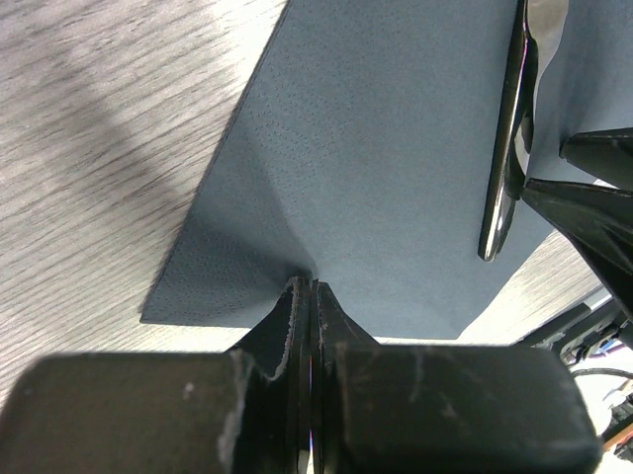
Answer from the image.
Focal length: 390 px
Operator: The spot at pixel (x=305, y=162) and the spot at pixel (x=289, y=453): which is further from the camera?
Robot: the spot at pixel (x=305, y=162)
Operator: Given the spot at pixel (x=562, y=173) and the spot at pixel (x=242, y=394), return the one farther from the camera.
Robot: the spot at pixel (x=562, y=173)
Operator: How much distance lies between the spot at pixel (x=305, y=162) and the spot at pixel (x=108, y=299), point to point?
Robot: 7.4 cm
